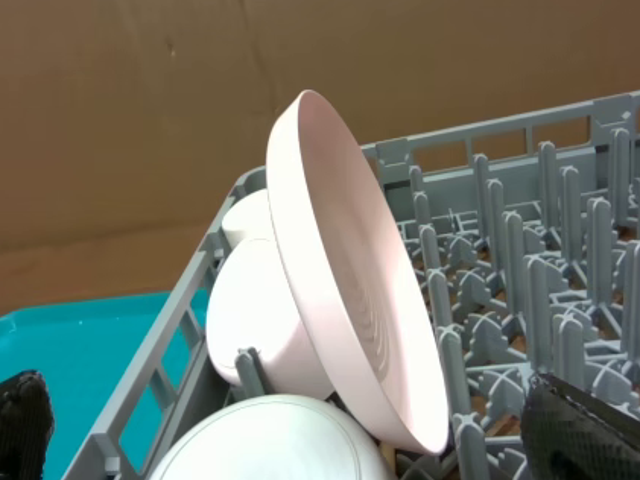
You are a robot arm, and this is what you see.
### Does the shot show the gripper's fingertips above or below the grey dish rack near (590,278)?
Below.

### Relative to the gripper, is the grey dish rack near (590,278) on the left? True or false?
False.

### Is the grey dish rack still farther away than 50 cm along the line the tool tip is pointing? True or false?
False.

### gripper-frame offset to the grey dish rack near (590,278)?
20.4 cm to the right / 10.2 cm down / 21.2 cm forward.

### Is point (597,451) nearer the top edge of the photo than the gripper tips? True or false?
False.

